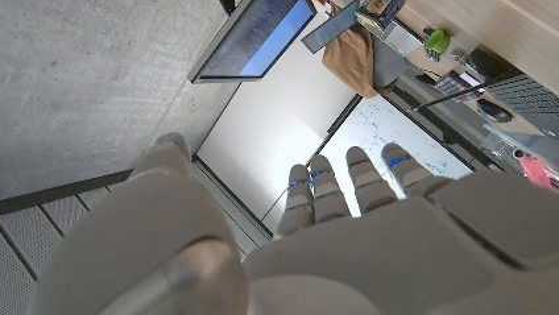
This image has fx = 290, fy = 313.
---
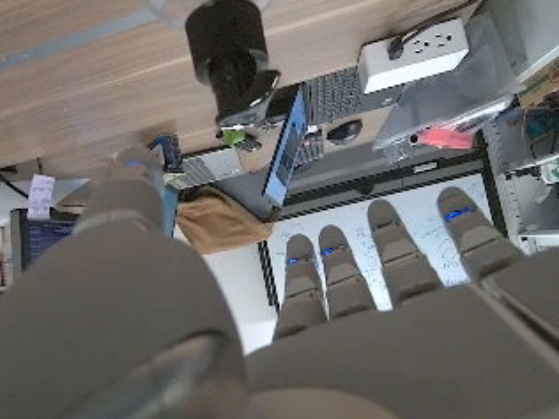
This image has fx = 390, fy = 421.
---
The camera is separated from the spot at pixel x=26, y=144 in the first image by 1.2 m.
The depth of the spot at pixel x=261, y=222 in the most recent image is 2.1 m.
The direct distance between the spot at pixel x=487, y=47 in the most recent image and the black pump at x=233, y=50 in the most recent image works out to 1.8 m.
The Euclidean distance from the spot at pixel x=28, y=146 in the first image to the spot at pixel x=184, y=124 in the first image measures 1.1 m.
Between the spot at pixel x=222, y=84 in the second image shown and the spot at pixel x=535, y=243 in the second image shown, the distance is 2.3 m.
